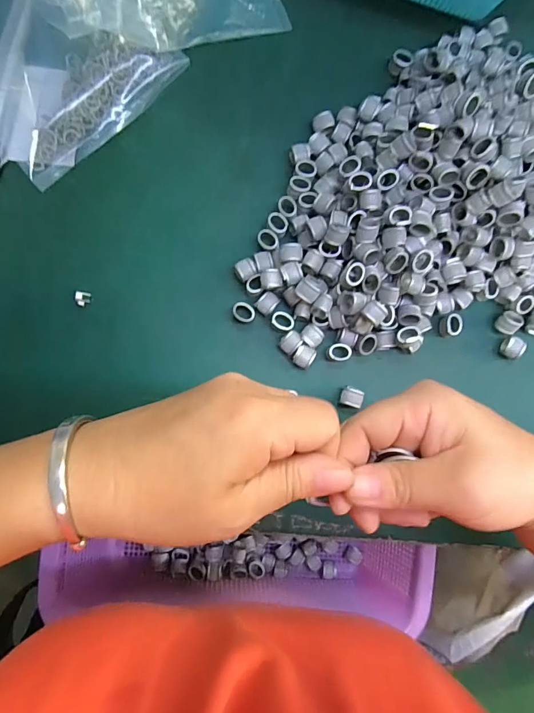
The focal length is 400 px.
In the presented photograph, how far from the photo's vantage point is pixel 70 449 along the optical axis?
156 millimetres

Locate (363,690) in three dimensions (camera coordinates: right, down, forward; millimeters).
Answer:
(45, 156, 188)

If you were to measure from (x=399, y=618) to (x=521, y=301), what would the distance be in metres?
0.277

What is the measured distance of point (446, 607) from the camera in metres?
0.570

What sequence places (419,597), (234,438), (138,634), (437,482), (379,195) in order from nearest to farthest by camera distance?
(234,438) → (437,482) → (138,634) → (379,195) → (419,597)

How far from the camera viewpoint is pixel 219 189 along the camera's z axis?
31.4 centimetres

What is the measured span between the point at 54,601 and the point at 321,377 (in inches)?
10.32

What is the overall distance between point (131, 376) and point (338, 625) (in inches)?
8.20

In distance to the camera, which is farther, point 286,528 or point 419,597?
point 419,597

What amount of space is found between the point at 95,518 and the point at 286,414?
3.18 inches

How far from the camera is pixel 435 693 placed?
0.624 feet

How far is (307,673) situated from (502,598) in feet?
1.505

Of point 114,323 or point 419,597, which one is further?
point 419,597

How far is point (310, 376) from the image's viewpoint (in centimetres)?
30.2

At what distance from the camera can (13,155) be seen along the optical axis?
0.960 ft

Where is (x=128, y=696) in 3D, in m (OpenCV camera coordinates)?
(-0.058, 0.142, 0.169)

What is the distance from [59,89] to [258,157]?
154mm

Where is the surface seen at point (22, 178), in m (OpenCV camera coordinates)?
(-0.178, -0.129, 0.293)

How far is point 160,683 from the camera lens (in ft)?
0.575

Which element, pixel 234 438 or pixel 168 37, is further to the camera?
pixel 168 37

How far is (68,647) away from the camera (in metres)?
0.188

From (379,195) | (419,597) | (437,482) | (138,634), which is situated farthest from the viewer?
(419,597)

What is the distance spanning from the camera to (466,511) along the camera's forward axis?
6.91 inches
